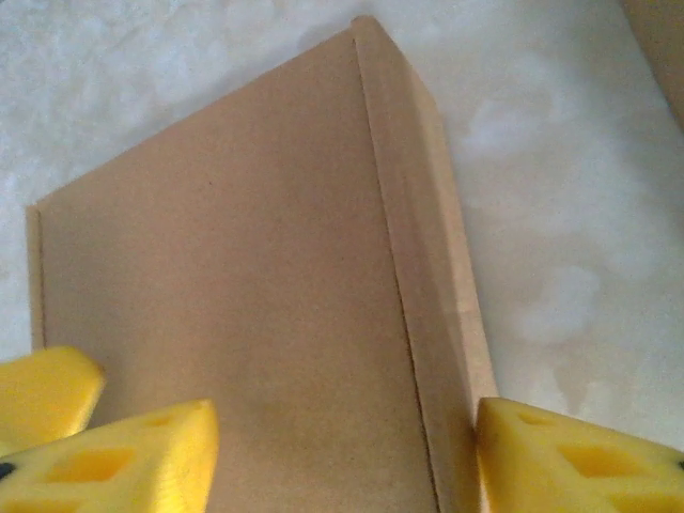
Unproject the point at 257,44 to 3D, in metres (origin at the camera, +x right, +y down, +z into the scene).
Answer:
(-0.036, -0.093, 0.179)

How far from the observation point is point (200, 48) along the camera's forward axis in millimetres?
195

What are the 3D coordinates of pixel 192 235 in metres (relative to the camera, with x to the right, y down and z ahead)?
(-0.042, -0.007, 0.118)

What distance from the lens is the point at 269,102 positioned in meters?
0.113

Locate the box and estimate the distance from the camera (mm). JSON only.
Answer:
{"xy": [235, 299], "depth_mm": 109}

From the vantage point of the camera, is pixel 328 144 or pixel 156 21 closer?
pixel 328 144

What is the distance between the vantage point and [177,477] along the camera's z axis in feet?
0.240

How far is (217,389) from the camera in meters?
0.109

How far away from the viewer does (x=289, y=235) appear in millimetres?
103

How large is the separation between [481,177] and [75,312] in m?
0.141

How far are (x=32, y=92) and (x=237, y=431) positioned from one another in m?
0.277

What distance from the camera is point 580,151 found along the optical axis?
119mm

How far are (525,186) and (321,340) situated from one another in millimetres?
78

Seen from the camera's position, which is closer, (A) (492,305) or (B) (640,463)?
(B) (640,463)

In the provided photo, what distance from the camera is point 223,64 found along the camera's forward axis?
18.7 cm

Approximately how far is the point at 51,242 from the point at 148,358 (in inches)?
2.64

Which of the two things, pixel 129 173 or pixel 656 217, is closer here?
pixel 656 217

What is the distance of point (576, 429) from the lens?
0.075 m
